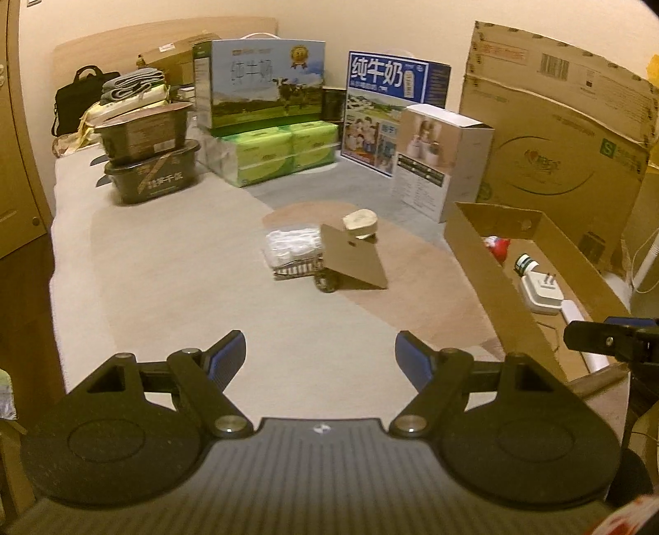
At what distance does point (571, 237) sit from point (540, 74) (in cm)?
30.5

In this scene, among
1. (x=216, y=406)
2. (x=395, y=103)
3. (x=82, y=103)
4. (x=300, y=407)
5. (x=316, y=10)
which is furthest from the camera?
(x=316, y=10)

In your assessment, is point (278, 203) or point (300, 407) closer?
point (300, 407)

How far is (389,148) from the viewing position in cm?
63.3

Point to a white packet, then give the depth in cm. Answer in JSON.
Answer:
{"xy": [293, 247], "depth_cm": 39.7}

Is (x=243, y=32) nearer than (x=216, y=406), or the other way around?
(x=216, y=406)

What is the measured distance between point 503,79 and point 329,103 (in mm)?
432

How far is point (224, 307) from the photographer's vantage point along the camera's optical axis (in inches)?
13.17

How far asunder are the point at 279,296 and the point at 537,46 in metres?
0.606

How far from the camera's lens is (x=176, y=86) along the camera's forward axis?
1055 mm

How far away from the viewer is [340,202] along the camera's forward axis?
549mm

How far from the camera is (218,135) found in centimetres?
54.7

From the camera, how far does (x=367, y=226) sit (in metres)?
0.428

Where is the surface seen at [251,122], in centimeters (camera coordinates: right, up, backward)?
(-14.5, 28.3, -57.3)

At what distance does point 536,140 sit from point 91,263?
2.524 ft

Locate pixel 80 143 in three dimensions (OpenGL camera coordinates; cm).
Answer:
(-90.1, 44.1, -82.1)

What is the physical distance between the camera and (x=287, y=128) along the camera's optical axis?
0.606 m

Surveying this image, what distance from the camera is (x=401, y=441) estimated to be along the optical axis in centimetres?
5.4
